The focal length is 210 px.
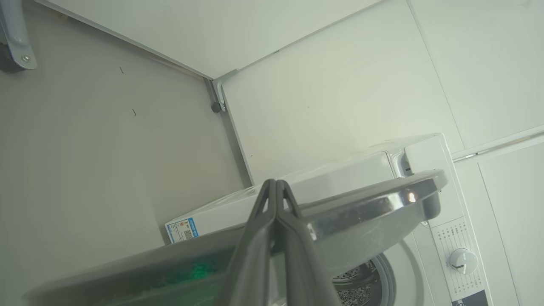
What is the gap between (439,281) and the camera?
38.8 cm

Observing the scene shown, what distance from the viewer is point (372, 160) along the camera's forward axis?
0.27 metres

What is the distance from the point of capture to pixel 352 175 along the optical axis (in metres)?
0.28

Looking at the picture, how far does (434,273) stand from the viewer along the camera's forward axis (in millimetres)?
390

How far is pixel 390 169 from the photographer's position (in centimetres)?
26.7

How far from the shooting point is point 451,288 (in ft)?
1.26

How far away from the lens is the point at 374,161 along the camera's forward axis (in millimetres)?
269
